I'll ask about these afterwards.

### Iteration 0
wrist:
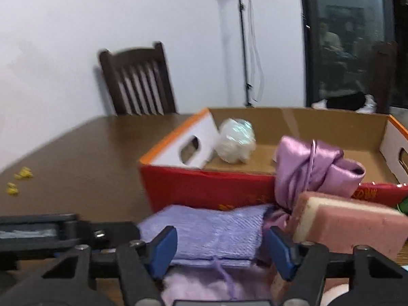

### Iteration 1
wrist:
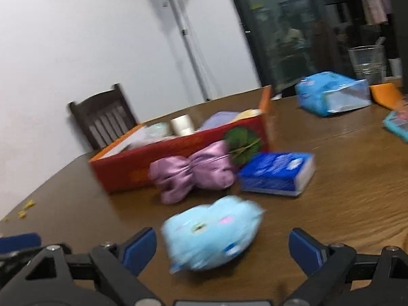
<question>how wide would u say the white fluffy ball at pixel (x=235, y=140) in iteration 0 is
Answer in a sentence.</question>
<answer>I'd estimate 2.3 in.</answer>
